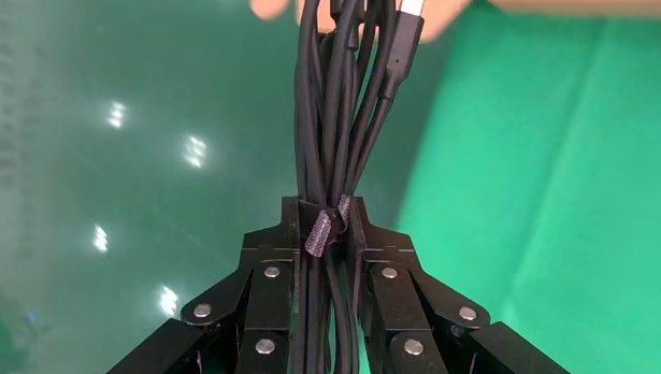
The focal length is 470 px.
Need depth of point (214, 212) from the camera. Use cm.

About 55.6 centimetres.

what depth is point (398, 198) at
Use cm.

About 42.7 centimetres.

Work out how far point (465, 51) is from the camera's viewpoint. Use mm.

About 385 millimetres.

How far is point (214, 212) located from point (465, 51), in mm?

About 331 millimetres.

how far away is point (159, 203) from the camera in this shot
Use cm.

About 63.0 centimetres.

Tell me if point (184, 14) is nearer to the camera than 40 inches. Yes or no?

Yes.

